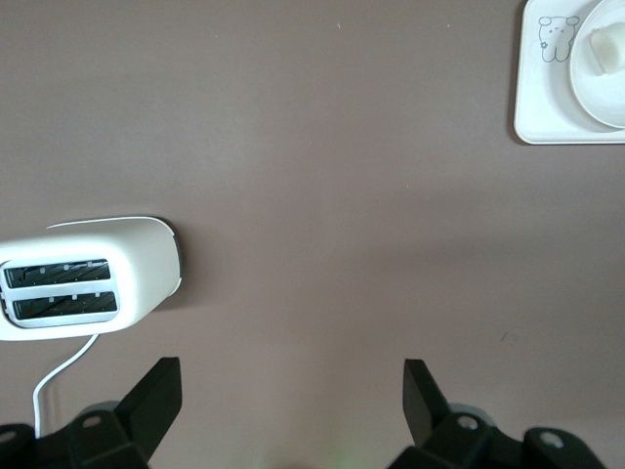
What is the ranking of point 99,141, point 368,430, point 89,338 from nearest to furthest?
point 99,141
point 89,338
point 368,430

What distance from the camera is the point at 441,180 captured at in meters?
0.601

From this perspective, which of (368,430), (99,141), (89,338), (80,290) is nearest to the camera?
(80,290)

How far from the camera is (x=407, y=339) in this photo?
0.652 metres

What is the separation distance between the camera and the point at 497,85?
22.63 inches

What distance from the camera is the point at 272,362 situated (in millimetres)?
656

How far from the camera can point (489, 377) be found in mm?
669

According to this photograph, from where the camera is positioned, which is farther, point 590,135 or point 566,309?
point 566,309

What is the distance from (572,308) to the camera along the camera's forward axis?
646mm

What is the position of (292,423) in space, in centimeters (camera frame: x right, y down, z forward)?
(-4.2, 33.3, 68.0)

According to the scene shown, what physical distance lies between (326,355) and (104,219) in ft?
1.414

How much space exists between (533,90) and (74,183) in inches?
28.65

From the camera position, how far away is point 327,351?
2.146 feet

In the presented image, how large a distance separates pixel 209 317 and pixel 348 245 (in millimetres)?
263

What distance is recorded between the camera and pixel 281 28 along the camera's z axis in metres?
0.555

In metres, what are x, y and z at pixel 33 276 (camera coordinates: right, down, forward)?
(-0.361, 0.048, 0.480)

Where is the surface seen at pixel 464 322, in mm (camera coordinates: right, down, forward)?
(256, 145, 648)

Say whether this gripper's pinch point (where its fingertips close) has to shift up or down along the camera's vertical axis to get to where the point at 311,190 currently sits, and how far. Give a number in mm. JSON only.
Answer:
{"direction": "up", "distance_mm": 139}

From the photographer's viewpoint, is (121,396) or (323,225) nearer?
(323,225)

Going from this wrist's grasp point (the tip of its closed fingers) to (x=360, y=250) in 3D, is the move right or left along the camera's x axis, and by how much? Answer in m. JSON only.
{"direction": "right", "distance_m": 0.084}

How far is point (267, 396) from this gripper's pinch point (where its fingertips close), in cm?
55.4

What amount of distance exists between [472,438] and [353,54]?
570mm

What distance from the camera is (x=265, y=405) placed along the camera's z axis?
0.672 m

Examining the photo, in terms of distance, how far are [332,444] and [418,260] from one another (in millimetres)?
373

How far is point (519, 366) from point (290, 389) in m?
0.407

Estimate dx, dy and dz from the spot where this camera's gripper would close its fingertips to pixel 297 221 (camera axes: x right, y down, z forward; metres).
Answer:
(-0.019, -0.090, 0.446)

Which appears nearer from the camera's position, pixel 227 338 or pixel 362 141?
pixel 362 141
